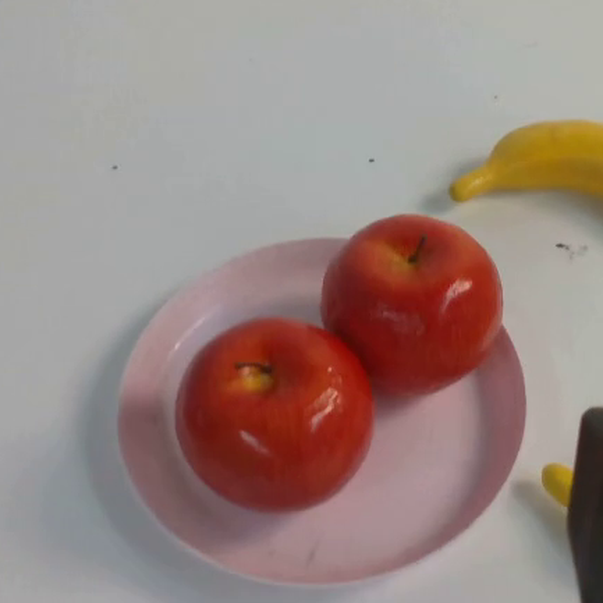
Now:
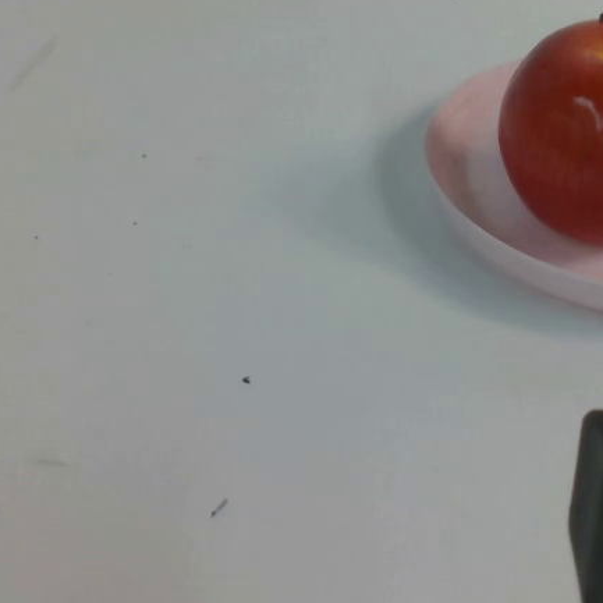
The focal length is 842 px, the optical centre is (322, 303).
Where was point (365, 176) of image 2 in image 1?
[75, 468]
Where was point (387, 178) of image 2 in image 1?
[97, 465]
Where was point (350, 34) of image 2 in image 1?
[21, 255]
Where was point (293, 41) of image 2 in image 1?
out of view
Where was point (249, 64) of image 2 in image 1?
out of view
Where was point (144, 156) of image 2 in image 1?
out of view
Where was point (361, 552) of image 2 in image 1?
out of view
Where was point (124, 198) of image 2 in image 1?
out of view
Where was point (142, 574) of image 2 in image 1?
out of view
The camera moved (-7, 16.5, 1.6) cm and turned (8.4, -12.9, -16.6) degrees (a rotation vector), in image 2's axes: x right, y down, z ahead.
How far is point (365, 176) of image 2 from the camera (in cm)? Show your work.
Same point in image 1: (75, 468)
Lens distortion: small
With the camera's turn undone = (75, 468) rotated by (-8.4, 12.9, 16.6) degrees = (211, 538)
Disparity in y = 538 − 176 = 362 px
Pixels from centre = 538 − 303 = 235 px
Depth = (focal length × move down − pixels from centre × move ahead) / disparity = (842 × 16.5 − 235 × 1.6) / 362 = (13893 − 376) / 362 = 13517 / 362 = 37.3 cm
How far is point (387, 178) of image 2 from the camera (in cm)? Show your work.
Same point in image 1: (97, 465)
Lens distortion: small
With the camera's turn undone = (97, 465) rotated by (-8.4, 12.9, 16.6) degrees = (231, 542)
Disparity in y = 542 − 178 = 364 px
Pixels from centre = 542 − 303 = 239 px
Depth = (focal length × move down − pixels from centre × move ahead) / disparity = (842 × 16.5 − 239 × 1.6) / 364 = (13893 − 382.4) / 364 = 13510.6 / 364 = 37.1 cm
